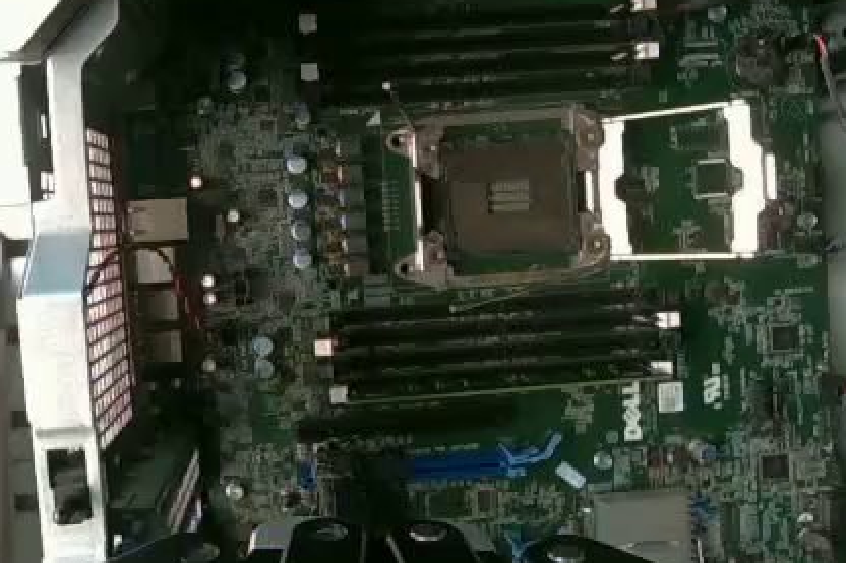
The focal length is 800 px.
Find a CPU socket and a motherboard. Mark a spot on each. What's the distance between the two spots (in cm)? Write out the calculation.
CPU socket: pixel (505, 192), depth ≈ 35.1 cm
Motherboard: pixel (482, 246), depth ≈ 35.1 cm
Offset across the image ≈ 2.6 cm
Depth offset = 35.1 - 35.1 = 0.0 cm
Straight-line distance = √(offset across the image² + depth offset²) = √(2.6² + 0.0²) = 2.6 cm
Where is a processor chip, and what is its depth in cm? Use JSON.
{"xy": [649, 525], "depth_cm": 35.3}
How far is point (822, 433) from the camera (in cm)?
35.9
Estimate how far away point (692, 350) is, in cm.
35.7
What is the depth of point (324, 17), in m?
0.344
